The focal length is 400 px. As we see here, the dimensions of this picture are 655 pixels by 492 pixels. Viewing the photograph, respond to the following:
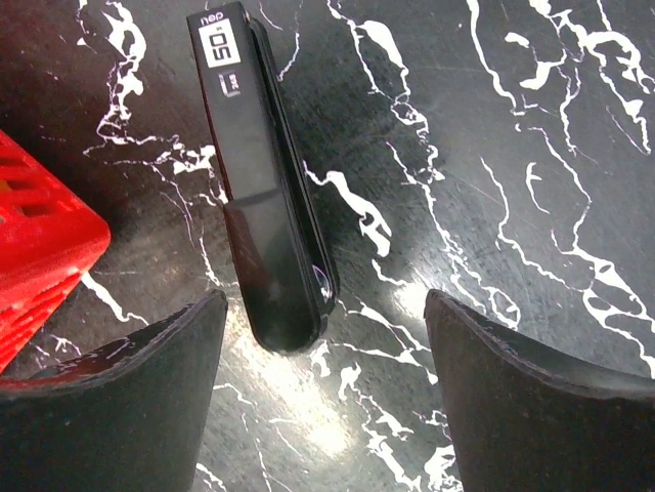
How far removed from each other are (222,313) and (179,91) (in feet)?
0.398

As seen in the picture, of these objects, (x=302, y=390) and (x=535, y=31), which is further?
(x=302, y=390)

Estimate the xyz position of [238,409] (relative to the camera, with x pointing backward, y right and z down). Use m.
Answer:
(-0.234, -0.054, 0.093)

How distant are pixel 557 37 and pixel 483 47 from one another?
1.40 inches

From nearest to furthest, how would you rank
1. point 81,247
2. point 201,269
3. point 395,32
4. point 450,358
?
point 450,358 → point 81,247 → point 395,32 → point 201,269

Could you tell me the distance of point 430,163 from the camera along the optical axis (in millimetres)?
204

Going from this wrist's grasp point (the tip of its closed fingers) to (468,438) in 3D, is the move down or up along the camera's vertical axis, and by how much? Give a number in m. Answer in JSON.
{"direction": "down", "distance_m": 0.030}

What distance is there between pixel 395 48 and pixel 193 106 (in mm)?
103

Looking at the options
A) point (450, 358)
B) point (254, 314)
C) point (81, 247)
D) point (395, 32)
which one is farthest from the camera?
point (395, 32)

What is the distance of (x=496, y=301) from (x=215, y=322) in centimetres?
15.4

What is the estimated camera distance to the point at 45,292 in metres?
0.169

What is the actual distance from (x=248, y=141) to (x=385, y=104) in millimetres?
79

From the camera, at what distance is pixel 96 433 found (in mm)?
66

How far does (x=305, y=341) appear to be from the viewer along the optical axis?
15.0cm

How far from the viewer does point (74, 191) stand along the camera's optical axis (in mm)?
209

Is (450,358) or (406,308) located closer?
(450,358)

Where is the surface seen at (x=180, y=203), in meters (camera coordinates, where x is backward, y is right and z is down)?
(-0.210, -0.079, -0.025)

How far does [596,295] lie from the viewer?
216mm

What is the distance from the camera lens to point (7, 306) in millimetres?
135

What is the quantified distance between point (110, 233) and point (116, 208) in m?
0.019

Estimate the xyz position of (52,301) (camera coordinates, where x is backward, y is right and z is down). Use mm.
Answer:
(-193, -136, 25)

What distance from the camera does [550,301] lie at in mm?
217

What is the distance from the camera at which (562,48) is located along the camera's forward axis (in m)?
0.192

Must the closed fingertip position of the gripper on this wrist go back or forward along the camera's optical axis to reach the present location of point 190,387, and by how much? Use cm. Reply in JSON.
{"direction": "back", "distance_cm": 3.9}

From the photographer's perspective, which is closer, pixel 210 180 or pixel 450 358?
pixel 450 358

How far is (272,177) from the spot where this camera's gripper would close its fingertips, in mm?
51

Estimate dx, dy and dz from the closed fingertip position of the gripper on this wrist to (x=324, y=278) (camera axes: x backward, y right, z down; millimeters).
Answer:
(-56, -2, -5)
